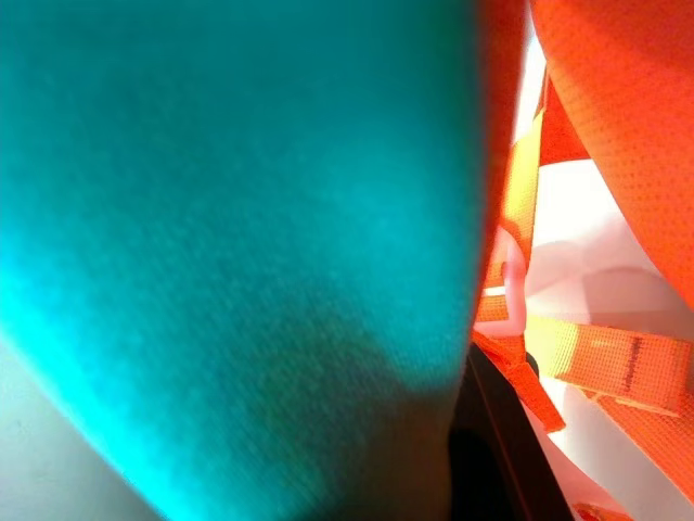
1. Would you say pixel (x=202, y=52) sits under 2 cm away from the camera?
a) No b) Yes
a
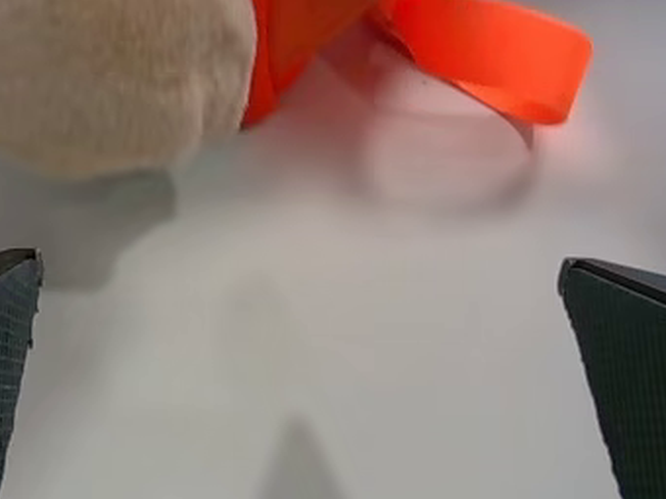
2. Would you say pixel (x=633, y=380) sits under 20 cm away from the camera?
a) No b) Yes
b
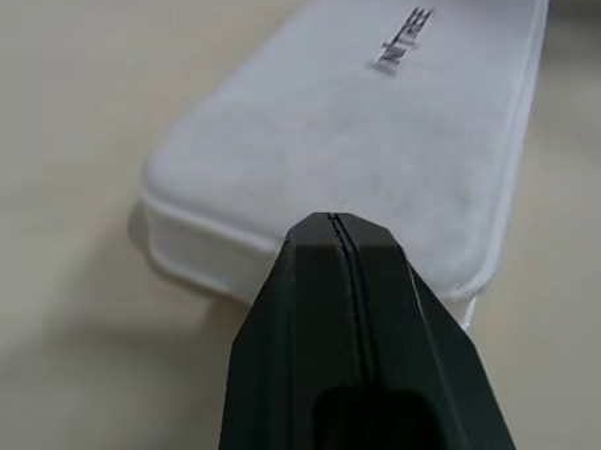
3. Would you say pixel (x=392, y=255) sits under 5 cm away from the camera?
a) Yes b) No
b
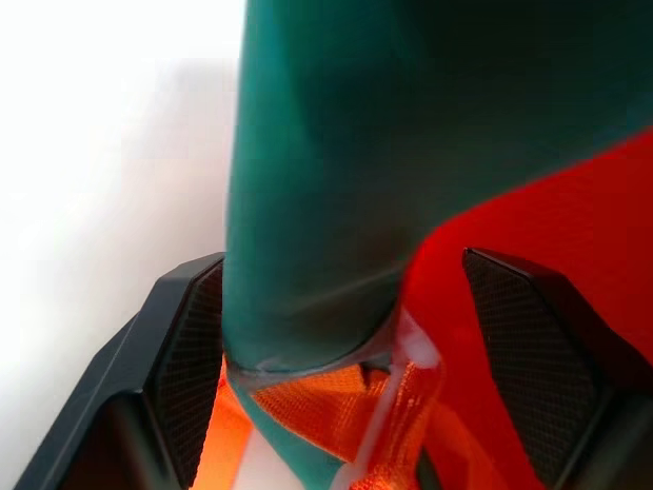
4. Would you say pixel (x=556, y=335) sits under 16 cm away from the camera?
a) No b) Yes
b
